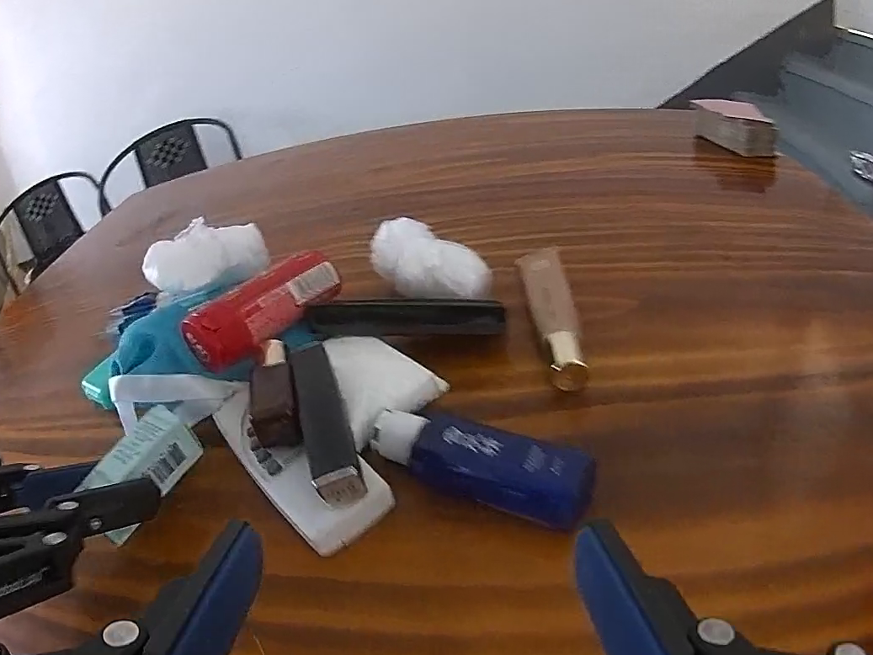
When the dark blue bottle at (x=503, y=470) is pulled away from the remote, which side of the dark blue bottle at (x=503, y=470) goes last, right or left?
Left.
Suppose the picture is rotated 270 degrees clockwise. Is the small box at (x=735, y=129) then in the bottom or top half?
Top.
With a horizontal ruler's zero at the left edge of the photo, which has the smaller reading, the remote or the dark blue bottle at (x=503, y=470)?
The remote.
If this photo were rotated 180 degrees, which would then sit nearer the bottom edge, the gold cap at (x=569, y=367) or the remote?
The gold cap.
